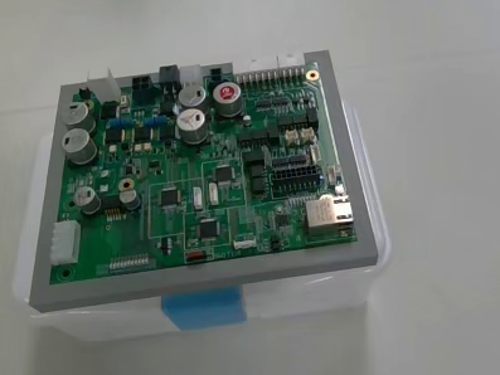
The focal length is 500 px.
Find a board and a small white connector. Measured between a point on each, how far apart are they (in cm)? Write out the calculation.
Board: pixel (280, 170), depth ≈ 29.5 cm
Small white connector: pixel (66, 239), depth ≈ 27.6 cm
Difference in the image plane ≈ 12.6 cm
Depth difference = 29.5 - 27.6 = 1.9 cm
Distance = √(difference in the image plane² + depth difference²) = √(12.6² + 1.9²) = 12.7 cm
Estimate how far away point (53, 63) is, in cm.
56.6
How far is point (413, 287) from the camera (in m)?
0.405
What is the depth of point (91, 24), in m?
0.600
